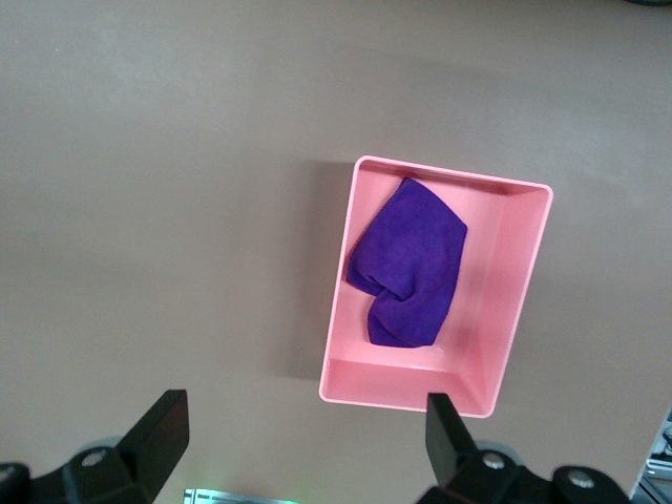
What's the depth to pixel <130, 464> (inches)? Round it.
4 inches
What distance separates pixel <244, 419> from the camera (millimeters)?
650 millimeters
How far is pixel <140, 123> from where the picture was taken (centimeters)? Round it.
54 centimeters
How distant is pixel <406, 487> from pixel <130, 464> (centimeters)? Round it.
70 centimeters
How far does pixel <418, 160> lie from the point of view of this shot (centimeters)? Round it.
57 centimeters
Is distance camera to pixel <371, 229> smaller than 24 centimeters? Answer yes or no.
No
